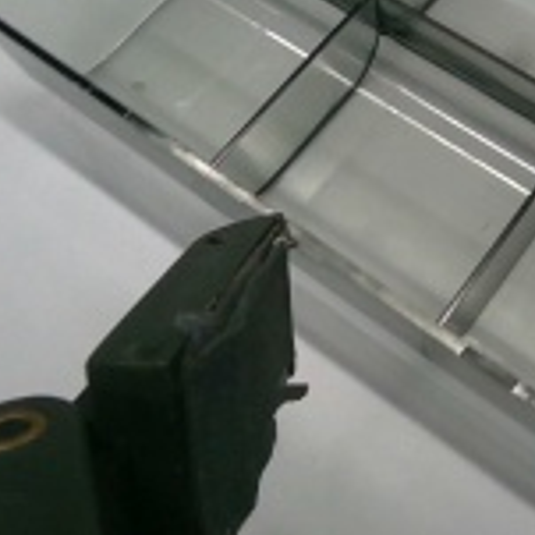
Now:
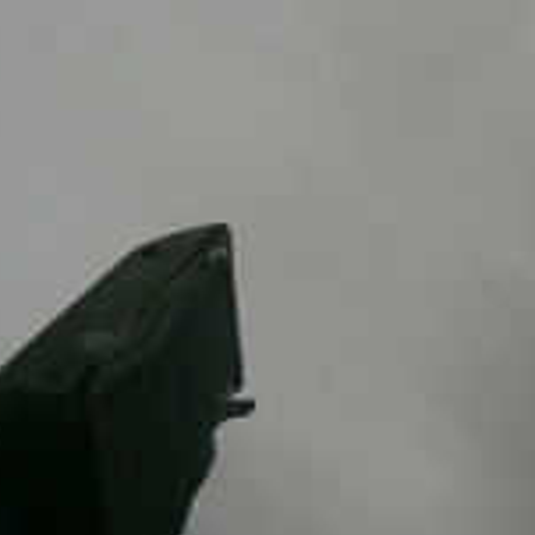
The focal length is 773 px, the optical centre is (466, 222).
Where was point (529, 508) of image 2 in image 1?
out of view
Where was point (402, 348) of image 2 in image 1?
out of view
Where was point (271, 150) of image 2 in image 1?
out of view
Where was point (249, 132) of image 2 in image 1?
out of view
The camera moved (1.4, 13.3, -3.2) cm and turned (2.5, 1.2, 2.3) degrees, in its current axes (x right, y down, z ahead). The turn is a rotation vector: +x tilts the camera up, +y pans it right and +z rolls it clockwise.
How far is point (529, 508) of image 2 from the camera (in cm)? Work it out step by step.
In image 1: out of view, so can't triangulate
Depth ≈ 13.3 cm
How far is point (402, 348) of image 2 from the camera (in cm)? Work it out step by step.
In image 1: out of view, so can't triangulate
Depth ≈ 14.5 cm
